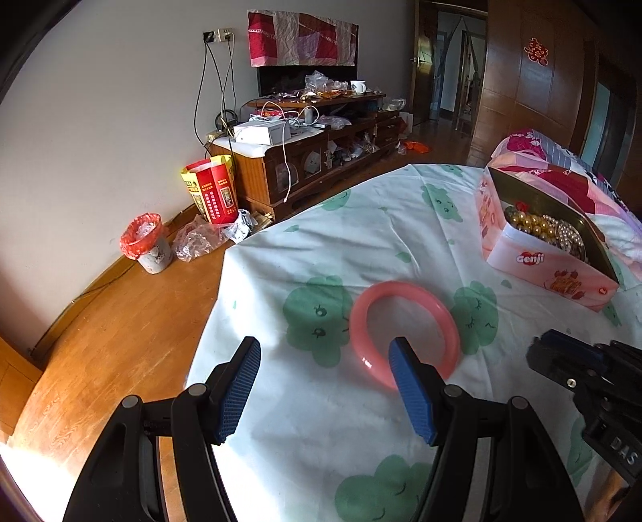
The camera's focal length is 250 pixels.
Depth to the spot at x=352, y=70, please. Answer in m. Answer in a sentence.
It's roughly 1.333m from the lens.
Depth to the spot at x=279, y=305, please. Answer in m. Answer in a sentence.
It's roughly 0.152m from the lens.
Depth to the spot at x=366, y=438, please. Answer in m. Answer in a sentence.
It's roughly 0.103m from the lens.
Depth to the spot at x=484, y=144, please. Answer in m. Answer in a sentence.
It's roughly 2.189m from the lens.
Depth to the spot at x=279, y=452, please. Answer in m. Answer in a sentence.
It's roughly 0.097m from the lens.
